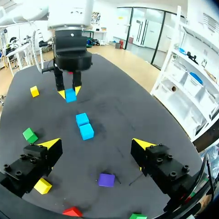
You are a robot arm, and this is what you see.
The purple cube at (x=106, y=180) has a depth from the camera of 0.16 m.
Of the spot at pixel (x=62, y=181) and the spot at pixel (x=158, y=49), the camera is closer to the spot at pixel (x=62, y=181).
The actual distance between the purple cube at (x=106, y=180) and the spot at pixel (x=62, y=181) is close to 0.10 m.
The distance between the lens and the spot at pixel (x=134, y=135) is 0.28 m.
